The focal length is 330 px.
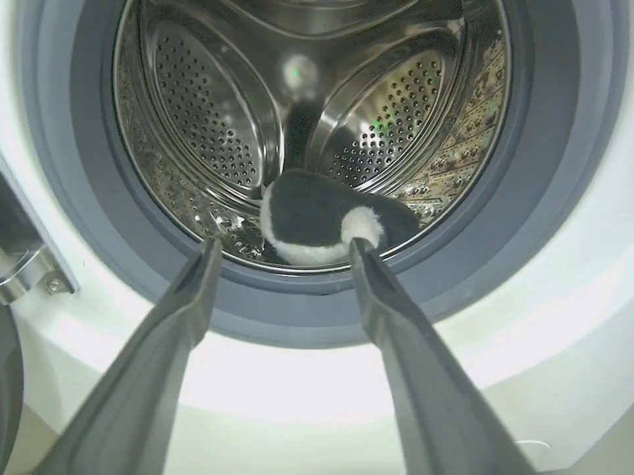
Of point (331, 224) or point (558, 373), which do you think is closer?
point (558, 373)

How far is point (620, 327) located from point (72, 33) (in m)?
0.421

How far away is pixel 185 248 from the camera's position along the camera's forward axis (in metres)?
0.286

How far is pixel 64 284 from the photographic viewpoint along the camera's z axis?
231mm

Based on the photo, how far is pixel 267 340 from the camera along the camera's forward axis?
0.284 meters

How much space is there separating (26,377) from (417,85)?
24.11 inches

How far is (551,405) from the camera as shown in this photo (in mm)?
328

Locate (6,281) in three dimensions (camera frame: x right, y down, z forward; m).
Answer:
(-0.203, 0.029, 0.189)

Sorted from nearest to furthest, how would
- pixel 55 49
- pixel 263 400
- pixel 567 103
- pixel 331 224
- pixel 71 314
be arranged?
pixel 55 49
pixel 567 103
pixel 71 314
pixel 263 400
pixel 331 224

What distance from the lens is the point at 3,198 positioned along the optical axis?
0.187m

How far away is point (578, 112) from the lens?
7.22 inches

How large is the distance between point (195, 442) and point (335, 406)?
0.162 metres

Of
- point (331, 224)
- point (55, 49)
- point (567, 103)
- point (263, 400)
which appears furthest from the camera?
point (331, 224)

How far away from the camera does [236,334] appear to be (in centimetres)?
27.8

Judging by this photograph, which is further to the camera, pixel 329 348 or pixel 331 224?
pixel 331 224

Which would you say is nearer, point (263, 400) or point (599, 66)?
point (599, 66)

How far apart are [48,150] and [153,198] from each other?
109mm

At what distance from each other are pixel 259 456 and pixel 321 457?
0.072 meters

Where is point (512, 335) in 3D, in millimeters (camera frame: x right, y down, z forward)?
(166, 84, 287)

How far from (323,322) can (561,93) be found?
22.6 cm

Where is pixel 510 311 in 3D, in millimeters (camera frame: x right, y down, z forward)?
(158, 61, 276)

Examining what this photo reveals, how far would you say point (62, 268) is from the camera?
222mm

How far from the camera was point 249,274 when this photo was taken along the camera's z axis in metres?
0.319
